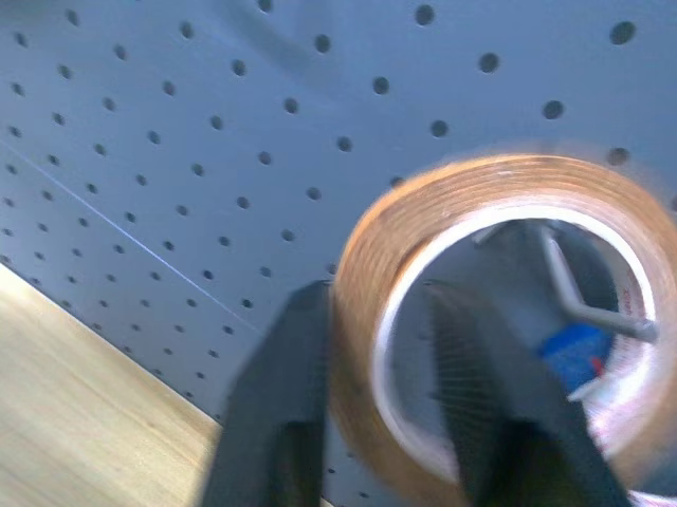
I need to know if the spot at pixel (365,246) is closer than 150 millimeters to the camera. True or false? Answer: true
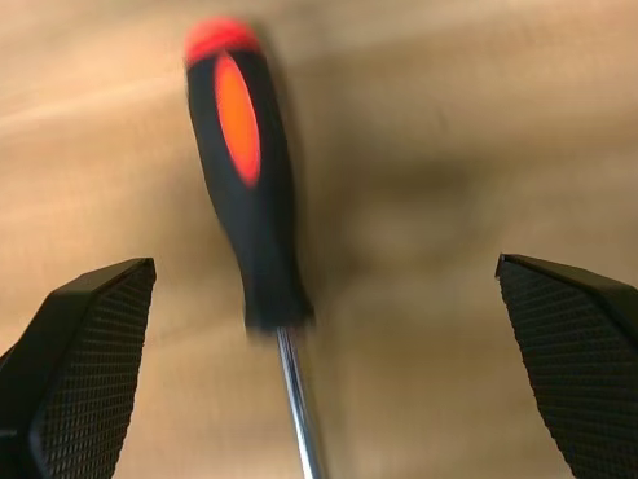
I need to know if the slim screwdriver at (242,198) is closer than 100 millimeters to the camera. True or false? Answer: false
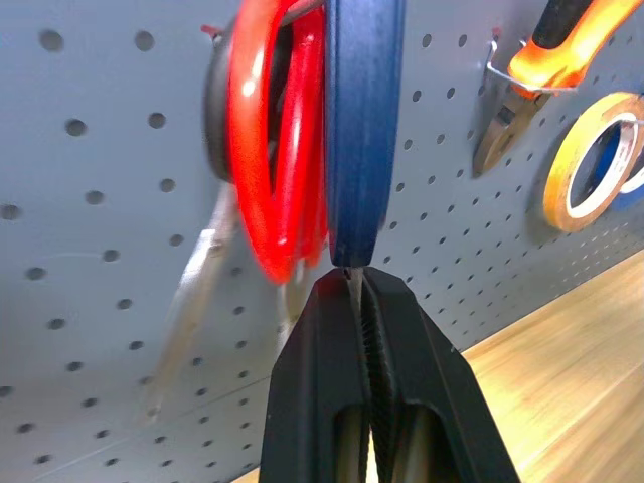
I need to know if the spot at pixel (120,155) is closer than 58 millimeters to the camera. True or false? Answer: false
